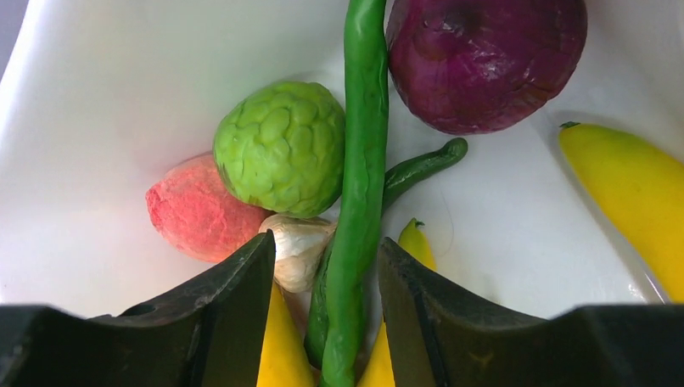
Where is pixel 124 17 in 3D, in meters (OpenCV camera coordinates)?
(-0.072, -0.058, 0.118)

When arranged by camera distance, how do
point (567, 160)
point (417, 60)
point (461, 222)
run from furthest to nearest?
point (461, 222), point (567, 160), point (417, 60)

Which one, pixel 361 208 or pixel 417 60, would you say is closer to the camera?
pixel 417 60

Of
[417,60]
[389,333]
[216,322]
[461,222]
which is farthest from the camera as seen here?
[461,222]

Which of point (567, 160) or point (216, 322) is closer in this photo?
point (216, 322)

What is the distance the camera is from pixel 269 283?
0.14 meters

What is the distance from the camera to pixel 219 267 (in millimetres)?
106

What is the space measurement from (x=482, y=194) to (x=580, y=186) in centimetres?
4.1

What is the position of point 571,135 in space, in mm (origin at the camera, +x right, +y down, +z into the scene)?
(92, -23, 149)

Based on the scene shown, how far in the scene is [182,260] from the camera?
0.25 metres

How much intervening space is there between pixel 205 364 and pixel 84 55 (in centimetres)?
11.6

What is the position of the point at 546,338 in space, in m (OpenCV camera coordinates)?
(0.021, 0.015, 0.038)

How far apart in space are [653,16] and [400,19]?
0.08 metres

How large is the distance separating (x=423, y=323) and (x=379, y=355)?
131 millimetres

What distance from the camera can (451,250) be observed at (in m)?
0.19

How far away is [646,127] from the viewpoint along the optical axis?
139 millimetres

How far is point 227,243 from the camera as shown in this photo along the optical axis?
8.50 inches

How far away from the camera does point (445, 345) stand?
0.06 meters

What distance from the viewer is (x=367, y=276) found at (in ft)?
0.65

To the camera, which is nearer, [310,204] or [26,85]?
[26,85]

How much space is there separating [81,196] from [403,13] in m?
0.19

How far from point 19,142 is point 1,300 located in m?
0.10

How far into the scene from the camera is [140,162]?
0.20m
